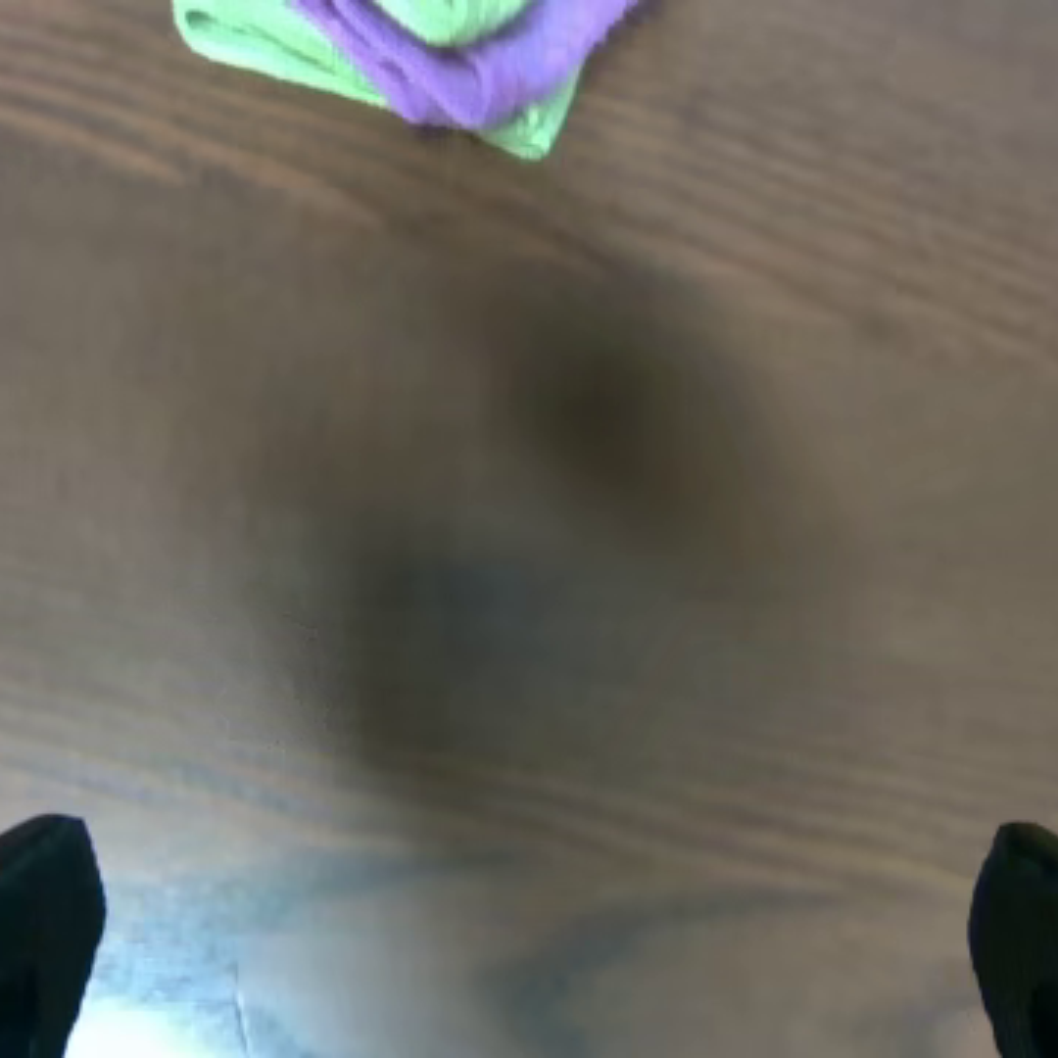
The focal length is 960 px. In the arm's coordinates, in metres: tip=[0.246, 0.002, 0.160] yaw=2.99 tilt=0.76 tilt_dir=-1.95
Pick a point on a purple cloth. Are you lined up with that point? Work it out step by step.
Purple cloth: pixel (451, 86)
Spot straight below the gripper: (390, 827)
Offset right in the image ≈ 0.004 m
Offset up in the image ≈ 0.200 m
Image right, in the arm's axes = (cos(yaw), sin(yaw)) = (cos(2.99), sin(2.99)) = (-0.989, 0.151)
Image up, in the arm's axes = (-sin(yaw), cos(yaw)) = (-0.151, -0.989)
Move = offset right * image right + offset up * image up = 0.004 * (-0.989, 0.151) + 0.200 * (-0.151, -0.989) = (-0.034, -0.197) m
Goal = tip + move = (0.246, 0.002) + (-0.034, -0.197) = (0.212, -0.195) m
Distance to move = sqrt((-0.034)^2 + (-0.197)^2) = 0.200 m
Lined up (within 0.02 m)? 0.200 >= 0.02, so no
